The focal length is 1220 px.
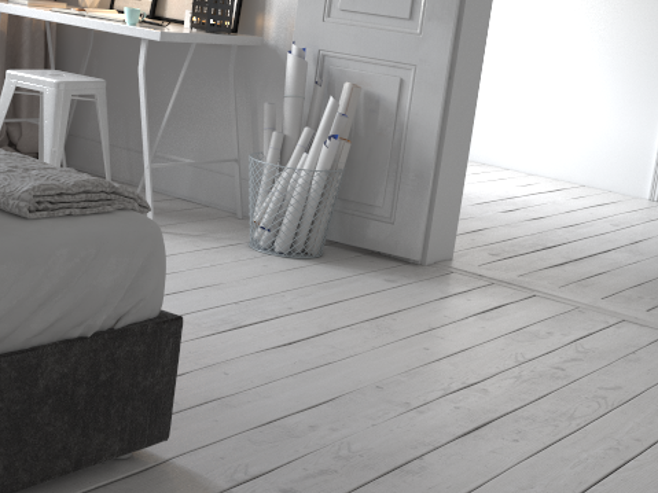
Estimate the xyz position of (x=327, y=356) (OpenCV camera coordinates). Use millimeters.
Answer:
(-5, 314, 3513)

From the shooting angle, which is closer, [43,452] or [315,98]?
[43,452]

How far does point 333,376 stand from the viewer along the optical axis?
10.9 ft

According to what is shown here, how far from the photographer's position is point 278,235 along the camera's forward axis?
4.60m

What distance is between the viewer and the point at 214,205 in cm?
538

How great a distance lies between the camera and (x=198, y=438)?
277 cm

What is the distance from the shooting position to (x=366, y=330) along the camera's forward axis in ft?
12.5

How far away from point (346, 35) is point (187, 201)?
116 centimetres

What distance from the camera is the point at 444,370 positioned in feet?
11.6

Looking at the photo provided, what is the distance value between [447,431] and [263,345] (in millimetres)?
709

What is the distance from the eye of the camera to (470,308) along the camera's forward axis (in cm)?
425

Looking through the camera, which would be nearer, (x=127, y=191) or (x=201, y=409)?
(x=127, y=191)

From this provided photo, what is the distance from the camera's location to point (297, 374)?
3.31 meters

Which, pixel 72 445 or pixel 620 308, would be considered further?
pixel 620 308

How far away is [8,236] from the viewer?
2189mm

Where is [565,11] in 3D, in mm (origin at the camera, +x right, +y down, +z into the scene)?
(1469, -1462, 7561)

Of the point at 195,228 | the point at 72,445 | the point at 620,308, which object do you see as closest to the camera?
the point at 72,445

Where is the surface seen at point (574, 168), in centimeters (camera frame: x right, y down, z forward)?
(153, -49, 764)

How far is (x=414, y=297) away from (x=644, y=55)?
366 centimetres

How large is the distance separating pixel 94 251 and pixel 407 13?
2.59 meters

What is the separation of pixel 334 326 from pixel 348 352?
244 millimetres

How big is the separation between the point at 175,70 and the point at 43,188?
3.20 meters

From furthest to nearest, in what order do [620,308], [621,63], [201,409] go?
[621,63], [620,308], [201,409]
